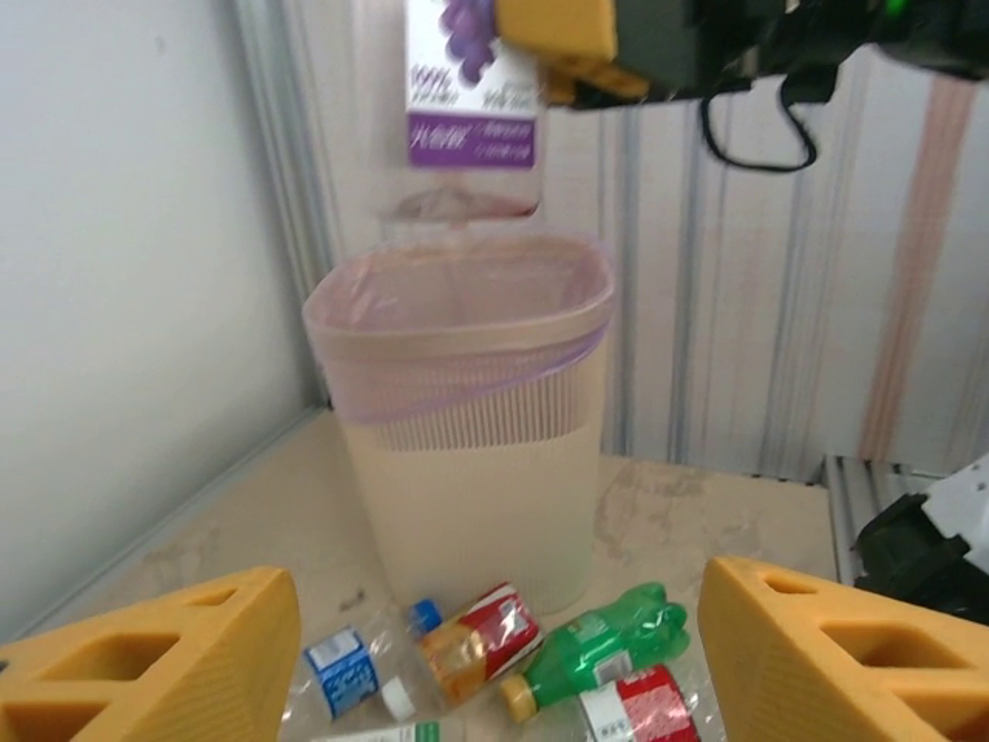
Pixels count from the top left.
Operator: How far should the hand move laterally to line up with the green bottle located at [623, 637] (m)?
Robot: right by 0.101 m
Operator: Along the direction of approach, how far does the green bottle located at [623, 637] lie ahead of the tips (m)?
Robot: around 0.254 m
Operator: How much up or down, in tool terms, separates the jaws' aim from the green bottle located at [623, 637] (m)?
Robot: down by 0.317 m
